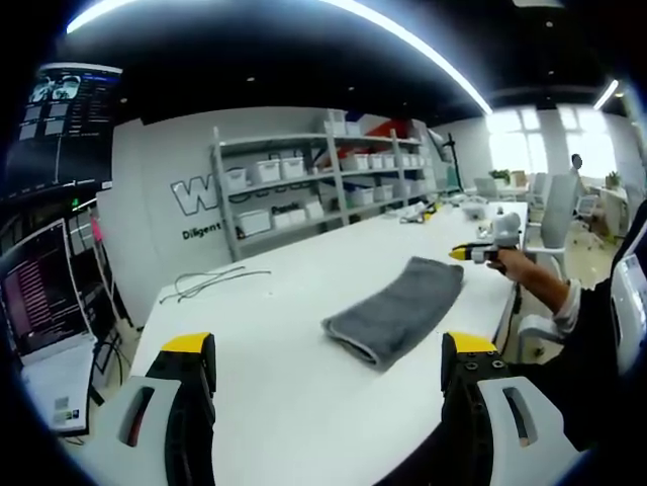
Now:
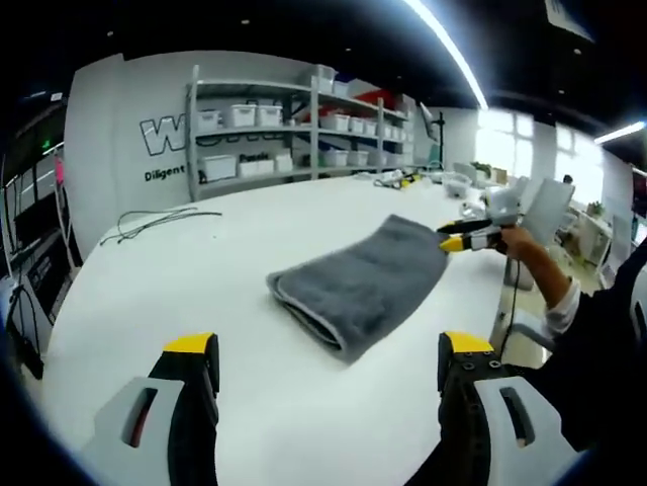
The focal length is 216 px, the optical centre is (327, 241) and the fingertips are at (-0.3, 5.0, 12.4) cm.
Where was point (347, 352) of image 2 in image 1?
[380, 365]
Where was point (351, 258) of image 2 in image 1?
[382, 299]
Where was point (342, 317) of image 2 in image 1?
[377, 341]
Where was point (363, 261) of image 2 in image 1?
[392, 300]
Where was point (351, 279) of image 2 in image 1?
[383, 315]
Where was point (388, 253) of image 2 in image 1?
[411, 290]
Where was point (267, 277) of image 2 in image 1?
[321, 322]
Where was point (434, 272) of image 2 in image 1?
[447, 299]
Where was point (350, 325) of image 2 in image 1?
[382, 346]
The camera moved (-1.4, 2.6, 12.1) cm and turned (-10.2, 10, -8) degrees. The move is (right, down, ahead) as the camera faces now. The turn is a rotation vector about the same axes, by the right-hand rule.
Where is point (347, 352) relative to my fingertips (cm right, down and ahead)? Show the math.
In image 1: (380, 365)
Lens distortion: too large to triangulate
Depth ≈ 19.8 cm
Right of the camera ≈ 2.0 cm
Down from the camera ≈ 11.3 cm
Offset = (right, down, depth) - fingertips = (2.0, 11.3, 19.8) - (-0.3, 5.0, 12.4) = (2.3, 6.3, 7.4) cm
Between the fingers? no
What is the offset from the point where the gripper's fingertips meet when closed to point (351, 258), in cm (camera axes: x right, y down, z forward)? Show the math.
In image 1: (382, 299)
Lens distortion: too large to triangulate
Depth ≈ 35.5 cm
Right of the camera = (x - centre x) × depth / focal length = (351 - 327) × 35.5 / 216 = 3.9 cm
Down from the camera = (y - centre y) × depth / focal length = (258 - 241) × 35.5 / 216 = 2.8 cm
Offset = (right, down, depth) - fingertips = (3.9, 2.8, 35.5) - (-0.3, 5.0, 12.4) = (4.2, -2.2, 23.1) cm
Between the fingers? no
